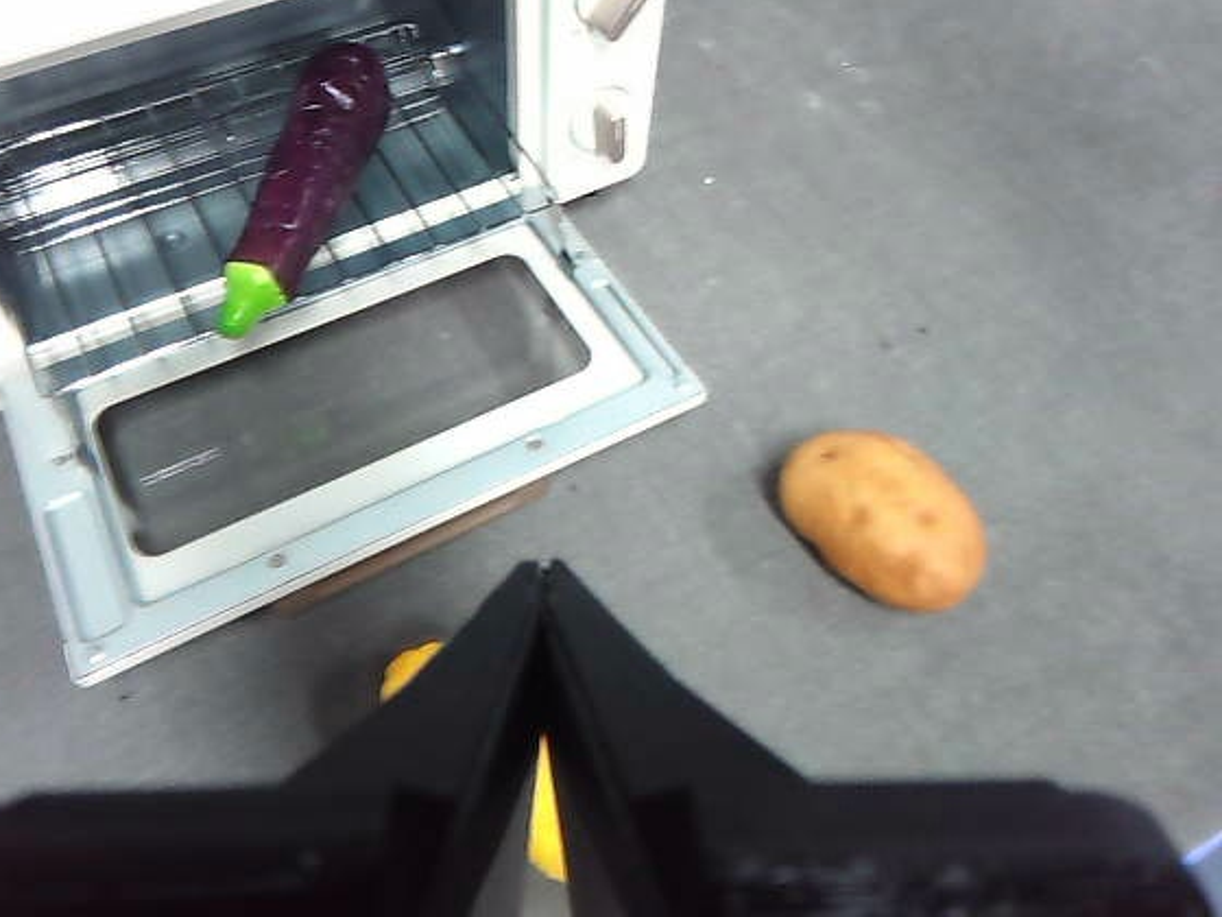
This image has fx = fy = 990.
Question: Rotate the picture 90 degrees clockwise. Does the oven @ <46, 173> end up above or below the potato @ <869, 501>? Return JSON.
Answer: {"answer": "above"}

Question: If this photo were mirrored horizontally, would the potato @ <869, 501> appear to the right or left of the eggplant @ <337, 118>? Return JSON.
Answer: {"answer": "left"}

Question: To fill a windowsill from end to end, which would you need a smaller number of, the green cap @ <254, 293> or the potato @ <869, 501>? Return JSON.
Answer: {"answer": "the potato"}

Question: From the camera's angle, does the oven @ <46, 173> head right if it's pushed at the green cap @ <254, 293>? Return JSON.
Answer: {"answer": "yes"}

Question: If the potato @ <869, 501> and the green cap @ <254, 293> were moved into a crowded drawer, which would need the larger clear patch, the potato @ <869, 501> or the green cap @ <254, 293>? Return JSON.
Answer: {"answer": "the potato"}

